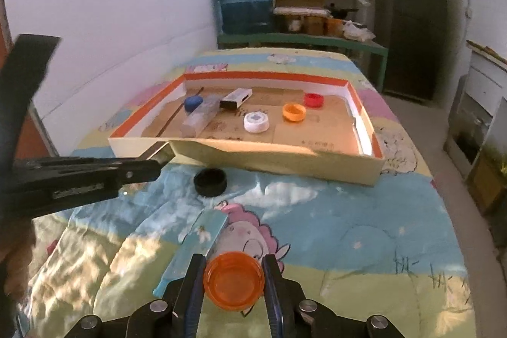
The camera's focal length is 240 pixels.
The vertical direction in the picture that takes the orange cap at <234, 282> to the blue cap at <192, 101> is up.
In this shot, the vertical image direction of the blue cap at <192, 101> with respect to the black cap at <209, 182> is up.
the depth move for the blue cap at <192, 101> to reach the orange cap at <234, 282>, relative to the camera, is closer
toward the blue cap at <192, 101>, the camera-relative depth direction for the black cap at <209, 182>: farther
